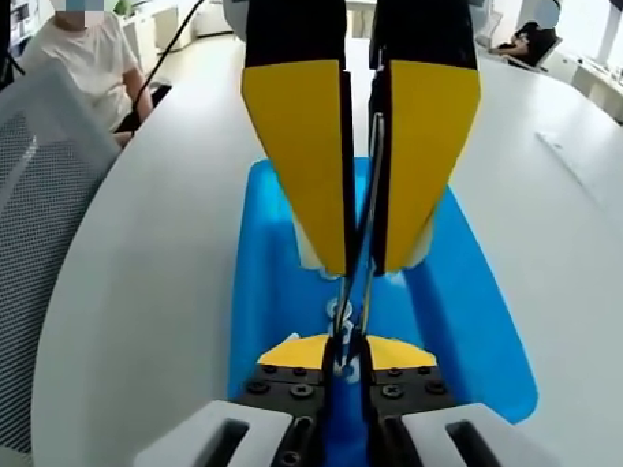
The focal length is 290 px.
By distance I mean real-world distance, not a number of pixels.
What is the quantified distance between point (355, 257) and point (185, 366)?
0.136 metres

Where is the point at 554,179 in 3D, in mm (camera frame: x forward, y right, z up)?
(251, 287, 59)

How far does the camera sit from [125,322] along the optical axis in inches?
6.20

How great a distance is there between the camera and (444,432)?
49 mm

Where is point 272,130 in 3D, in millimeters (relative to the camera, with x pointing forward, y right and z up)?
(55, -8, 20)

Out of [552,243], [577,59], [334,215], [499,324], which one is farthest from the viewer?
[577,59]

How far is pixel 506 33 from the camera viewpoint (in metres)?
2.220

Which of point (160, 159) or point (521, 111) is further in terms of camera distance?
point (521, 111)

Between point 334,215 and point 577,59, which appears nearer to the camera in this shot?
point 334,215

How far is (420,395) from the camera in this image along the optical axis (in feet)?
0.218

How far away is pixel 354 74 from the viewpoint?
1.357 ft

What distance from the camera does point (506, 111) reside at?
36.5 cm

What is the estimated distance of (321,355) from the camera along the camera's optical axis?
0.094 metres

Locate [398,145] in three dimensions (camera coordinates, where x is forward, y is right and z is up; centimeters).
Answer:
(5.3, 1.7, 1.7)

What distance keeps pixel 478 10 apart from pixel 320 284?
0.160 m

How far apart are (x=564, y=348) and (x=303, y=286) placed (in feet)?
0.625

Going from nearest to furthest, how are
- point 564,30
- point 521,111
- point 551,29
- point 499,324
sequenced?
point 499,324, point 521,111, point 551,29, point 564,30

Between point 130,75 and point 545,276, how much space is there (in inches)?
43.90

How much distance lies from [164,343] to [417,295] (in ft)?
0.522

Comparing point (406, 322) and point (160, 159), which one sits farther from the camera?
point (160, 159)

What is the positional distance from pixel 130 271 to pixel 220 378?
0.345ft

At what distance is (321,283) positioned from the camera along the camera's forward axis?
178mm

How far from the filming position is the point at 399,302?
168mm
